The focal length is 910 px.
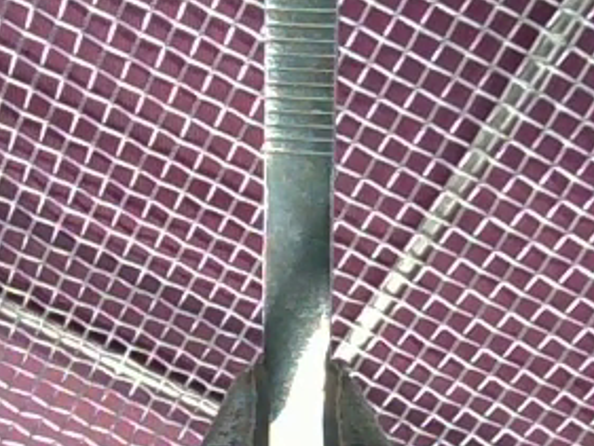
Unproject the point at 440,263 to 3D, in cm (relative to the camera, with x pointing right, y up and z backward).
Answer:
(3.0, -0.9, -19.0)

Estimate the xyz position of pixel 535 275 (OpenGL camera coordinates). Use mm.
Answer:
(49, -11, -187)

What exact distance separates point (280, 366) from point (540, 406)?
3.46 inches

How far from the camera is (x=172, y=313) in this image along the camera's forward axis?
0.20 metres

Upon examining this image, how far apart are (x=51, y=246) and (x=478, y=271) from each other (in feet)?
0.30

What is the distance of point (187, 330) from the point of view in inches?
8.02

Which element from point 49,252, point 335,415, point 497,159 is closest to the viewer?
point 335,415

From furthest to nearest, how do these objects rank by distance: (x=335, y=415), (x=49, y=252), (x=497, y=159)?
(x=49, y=252) → (x=497, y=159) → (x=335, y=415)

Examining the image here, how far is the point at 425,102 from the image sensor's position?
0.18 metres

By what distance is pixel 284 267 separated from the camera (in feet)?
0.45

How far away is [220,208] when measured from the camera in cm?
19.1

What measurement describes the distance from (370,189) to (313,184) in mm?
55

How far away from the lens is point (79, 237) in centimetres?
19.7

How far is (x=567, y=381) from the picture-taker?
7.75 inches

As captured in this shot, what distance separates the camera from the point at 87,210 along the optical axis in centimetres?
19.5

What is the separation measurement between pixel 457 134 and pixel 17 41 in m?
0.09

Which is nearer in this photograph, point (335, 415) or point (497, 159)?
point (335, 415)

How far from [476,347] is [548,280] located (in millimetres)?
22

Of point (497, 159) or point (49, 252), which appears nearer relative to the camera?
point (497, 159)

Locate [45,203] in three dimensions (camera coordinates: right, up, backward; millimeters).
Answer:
(-54, 4, -197)

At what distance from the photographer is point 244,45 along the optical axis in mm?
178

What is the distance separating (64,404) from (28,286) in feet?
0.10
